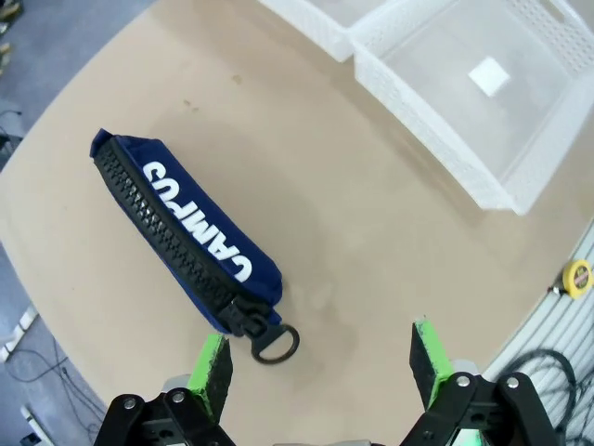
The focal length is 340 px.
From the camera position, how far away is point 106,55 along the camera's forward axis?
34.1cm

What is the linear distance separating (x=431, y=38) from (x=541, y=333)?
48.2 cm

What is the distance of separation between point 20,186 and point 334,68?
0.42 metres

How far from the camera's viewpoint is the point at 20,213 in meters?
0.34

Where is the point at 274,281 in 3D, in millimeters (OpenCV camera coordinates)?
(-20, 48, 298)

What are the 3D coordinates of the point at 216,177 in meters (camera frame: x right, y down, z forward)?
(-0.079, -0.050, 0.324)

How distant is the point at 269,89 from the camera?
1.072 feet

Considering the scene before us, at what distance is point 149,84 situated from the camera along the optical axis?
1.096ft

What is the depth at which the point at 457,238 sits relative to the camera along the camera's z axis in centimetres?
31.1

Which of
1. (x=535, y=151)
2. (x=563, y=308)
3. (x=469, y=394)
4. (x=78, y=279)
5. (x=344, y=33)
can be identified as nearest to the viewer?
(x=469, y=394)

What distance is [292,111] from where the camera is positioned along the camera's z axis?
0.32 m

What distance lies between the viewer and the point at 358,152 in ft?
1.05

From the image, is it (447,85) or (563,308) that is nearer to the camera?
(447,85)

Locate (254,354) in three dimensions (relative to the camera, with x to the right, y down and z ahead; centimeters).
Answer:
(-3.3, 10.1, 25.4)

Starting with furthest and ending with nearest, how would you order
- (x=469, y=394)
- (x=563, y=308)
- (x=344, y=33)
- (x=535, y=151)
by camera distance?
(x=563, y=308)
(x=535, y=151)
(x=344, y=33)
(x=469, y=394)

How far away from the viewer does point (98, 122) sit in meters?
0.34

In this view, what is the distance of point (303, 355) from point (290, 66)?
295 millimetres

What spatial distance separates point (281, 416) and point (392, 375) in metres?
0.12

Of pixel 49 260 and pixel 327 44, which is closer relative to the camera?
pixel 327 44

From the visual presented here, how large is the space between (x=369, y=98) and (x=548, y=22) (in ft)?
0.93

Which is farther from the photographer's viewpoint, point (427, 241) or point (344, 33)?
point (427, 241)

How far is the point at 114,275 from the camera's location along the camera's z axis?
324 millimetres

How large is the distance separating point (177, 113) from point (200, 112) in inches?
1.01
